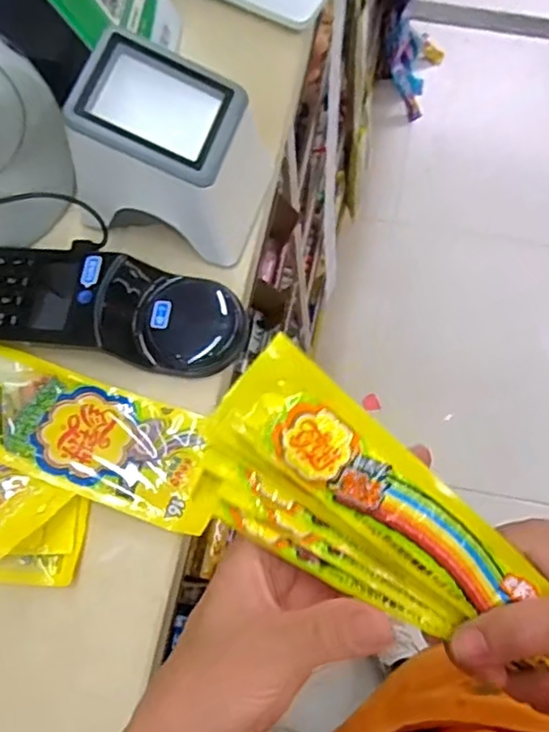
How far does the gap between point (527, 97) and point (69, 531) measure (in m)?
1.770

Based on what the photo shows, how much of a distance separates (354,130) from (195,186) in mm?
815

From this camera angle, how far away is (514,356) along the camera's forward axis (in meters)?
1.539

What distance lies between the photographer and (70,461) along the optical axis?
0.437 metres

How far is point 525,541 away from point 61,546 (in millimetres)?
300

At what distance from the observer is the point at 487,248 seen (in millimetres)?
1566

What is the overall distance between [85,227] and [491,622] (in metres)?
0.417

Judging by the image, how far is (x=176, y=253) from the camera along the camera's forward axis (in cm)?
50.6

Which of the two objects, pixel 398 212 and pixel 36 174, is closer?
pixel 36 174

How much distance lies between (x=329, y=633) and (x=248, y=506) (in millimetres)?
68

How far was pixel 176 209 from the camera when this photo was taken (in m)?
0.466

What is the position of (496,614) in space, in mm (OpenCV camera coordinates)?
(93, 104, 254)

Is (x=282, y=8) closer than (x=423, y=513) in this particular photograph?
No

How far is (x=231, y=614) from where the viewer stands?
24.9 cm

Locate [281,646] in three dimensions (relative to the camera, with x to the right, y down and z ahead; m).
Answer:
(0.002, 0.103, 0.225)

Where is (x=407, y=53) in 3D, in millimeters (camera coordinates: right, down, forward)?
(323, -742, 1646)

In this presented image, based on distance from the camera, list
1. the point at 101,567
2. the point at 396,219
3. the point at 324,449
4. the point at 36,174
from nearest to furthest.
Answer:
the point at 324,449 < the point at 101,567 < the point at 36,174 < the point at 396,219

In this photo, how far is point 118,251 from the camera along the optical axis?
1.642 feet

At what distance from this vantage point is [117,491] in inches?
17.15

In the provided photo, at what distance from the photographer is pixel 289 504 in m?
0.269

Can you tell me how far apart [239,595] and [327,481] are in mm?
61

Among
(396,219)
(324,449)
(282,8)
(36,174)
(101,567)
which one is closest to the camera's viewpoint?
(324,449)

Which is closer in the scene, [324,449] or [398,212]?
[324,449]
